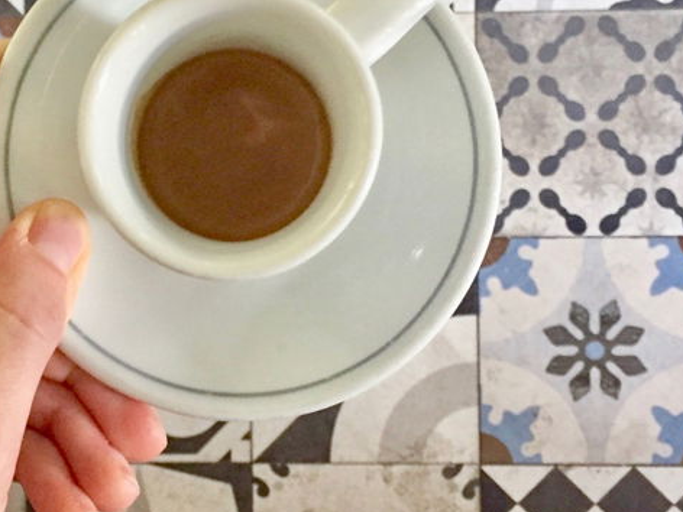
From the viewpoint of this photo, the saucer rim at (468, 235) is 0.355m away.
Taking depth into account, the white ceramic cup at (272, 33) and point (418, 168) are 0.046m apart.
The white ceramic cup at (272, 33) sits 0.352m from the camera.
The z-distance from the camera to the white saucer at (294, 305) is 0.363m.
In camera coordinates, the cup rim at (167, 230) has a depth of 0.348m.
